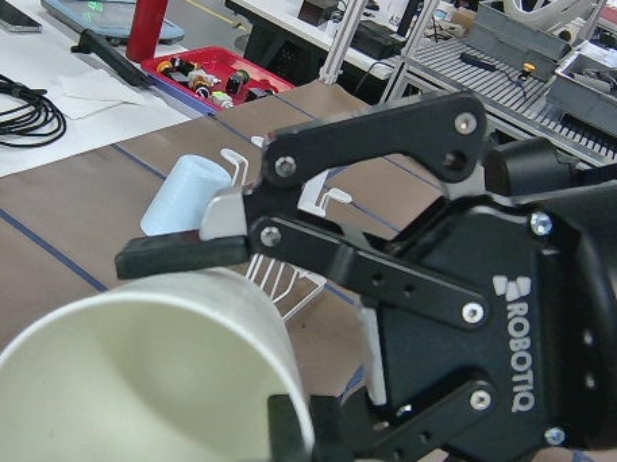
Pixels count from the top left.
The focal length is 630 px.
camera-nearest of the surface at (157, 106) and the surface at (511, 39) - the surface at (157, 106)
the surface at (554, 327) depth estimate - 174mm
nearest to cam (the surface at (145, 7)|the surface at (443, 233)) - the surface at (443, 233)
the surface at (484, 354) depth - 175mm
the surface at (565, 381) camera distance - 177mm
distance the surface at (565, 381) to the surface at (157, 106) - 1142mm
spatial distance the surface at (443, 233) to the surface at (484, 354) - 35mm
